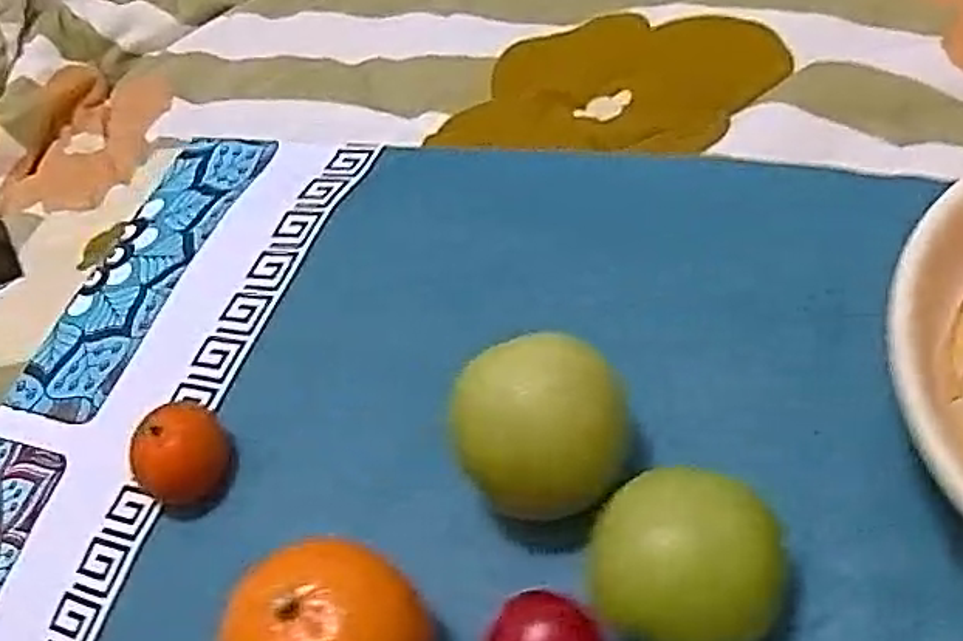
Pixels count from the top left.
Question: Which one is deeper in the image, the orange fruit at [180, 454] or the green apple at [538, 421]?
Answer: The orange fruit

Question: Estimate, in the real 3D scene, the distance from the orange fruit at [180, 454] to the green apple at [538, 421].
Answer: ~14.1 centimeters

